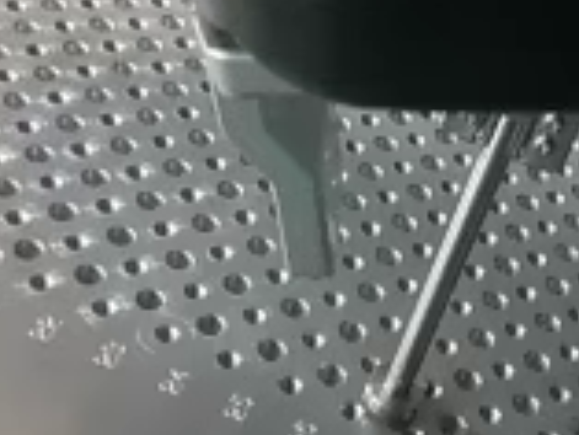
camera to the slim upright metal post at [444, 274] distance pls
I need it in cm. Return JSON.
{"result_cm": 30.1}

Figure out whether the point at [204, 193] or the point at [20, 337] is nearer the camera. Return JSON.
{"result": "point at [20, 337]"}

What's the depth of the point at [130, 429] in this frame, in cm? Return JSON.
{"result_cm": 31.6}

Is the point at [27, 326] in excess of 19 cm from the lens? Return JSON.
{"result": true}

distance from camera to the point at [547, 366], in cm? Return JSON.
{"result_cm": 36.4}

